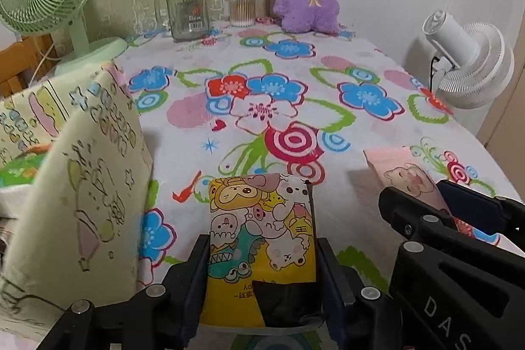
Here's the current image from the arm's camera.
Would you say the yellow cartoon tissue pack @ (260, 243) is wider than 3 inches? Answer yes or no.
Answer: no
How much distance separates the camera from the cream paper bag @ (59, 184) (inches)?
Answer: It's 3.0 inches away.
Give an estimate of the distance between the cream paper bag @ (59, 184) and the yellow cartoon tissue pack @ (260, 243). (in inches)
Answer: Roughly 3.3 inches in a straight line.
